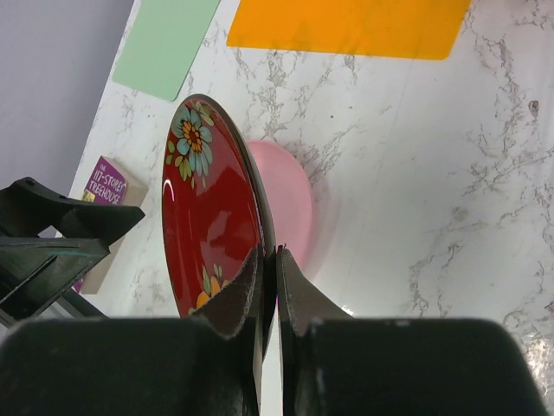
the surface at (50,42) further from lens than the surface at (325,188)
Yes

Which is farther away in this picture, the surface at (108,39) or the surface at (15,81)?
The surface at (108,39)

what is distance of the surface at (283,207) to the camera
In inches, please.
15.4 in

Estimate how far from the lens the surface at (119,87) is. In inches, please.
24.9 in

